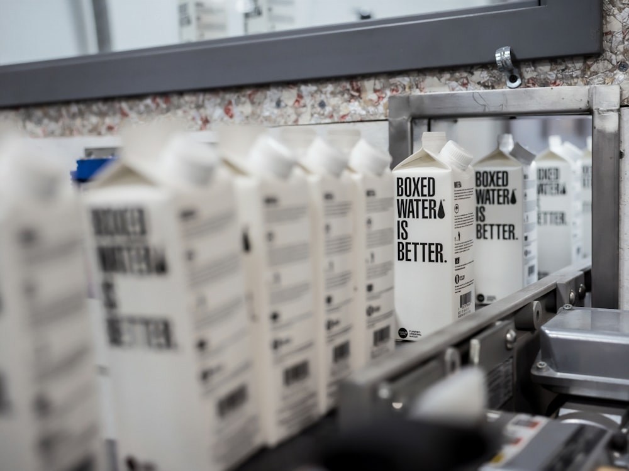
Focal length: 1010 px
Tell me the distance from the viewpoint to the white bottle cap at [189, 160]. about 69.5cm
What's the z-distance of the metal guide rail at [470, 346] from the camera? about 87.5cm
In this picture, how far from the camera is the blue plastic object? about 121.6cm
